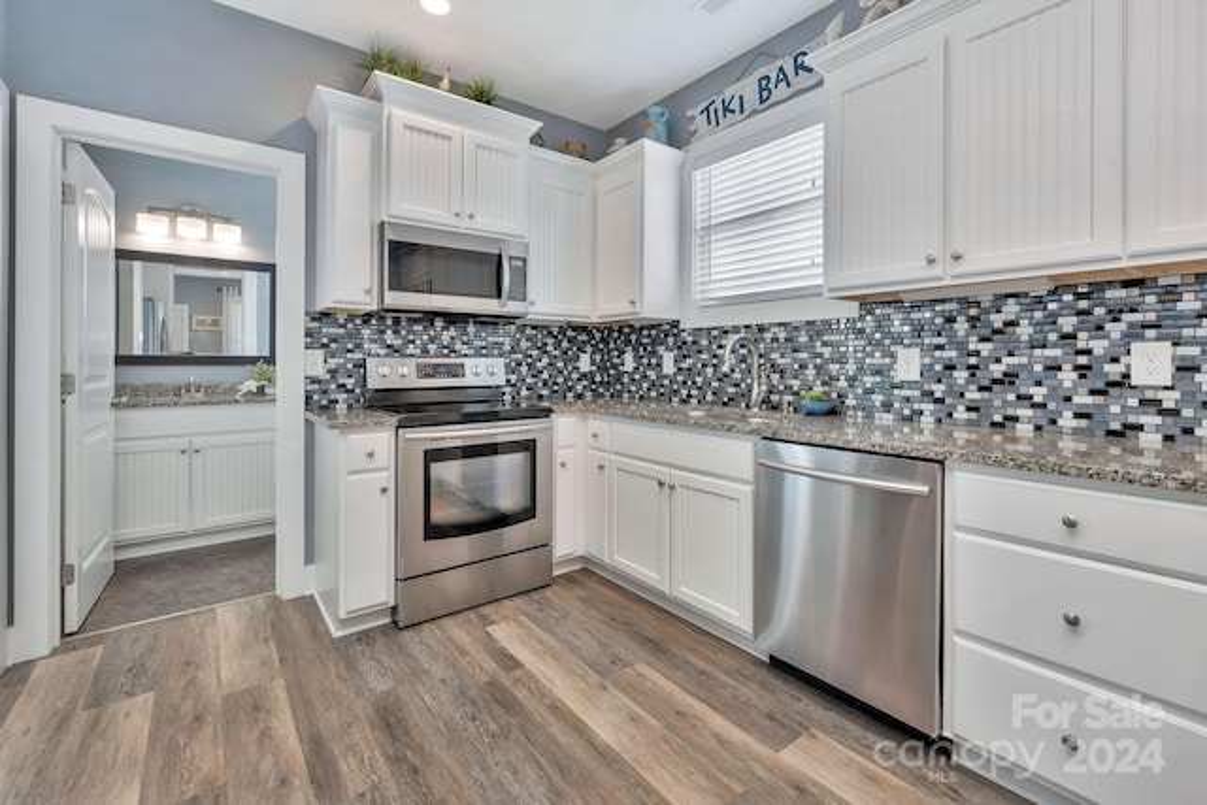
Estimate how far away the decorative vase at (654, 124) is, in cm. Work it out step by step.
Opposite edges: (657, 104), (657, 142)
Real span ≈ 21.7 cm
Span in the image = 142 - 104 = 38 px
Focal length ≈ 550 px
Distance = focal length * real span / span in the image = 550 * 21.7 / 38 = 314.1 cm
